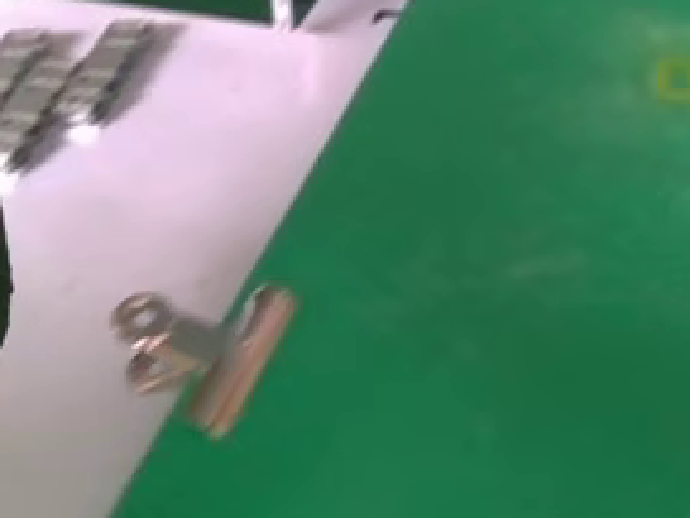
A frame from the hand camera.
[request] How much further from the camera does the surface at (x=77, y=506) appear to be than the surface at (x=585, y=317)? Use millimeters. Number only.
[reply] 70
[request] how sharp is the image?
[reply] pretty blurry
[request] distance the silver binder clip at (x=208, y=355) and the point at (x=56, y=251)
Use millimeters. Number only.
[reply] 235
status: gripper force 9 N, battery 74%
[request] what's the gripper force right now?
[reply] the gripper force is 9 N.
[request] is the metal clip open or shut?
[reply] it looks shut
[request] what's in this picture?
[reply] a shiny metal clip sits across the edge of a green surface next to a pale pinkish-white area, with some grey ridged objects in the top left corner.
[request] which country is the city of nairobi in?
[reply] nairobi is in kenya.
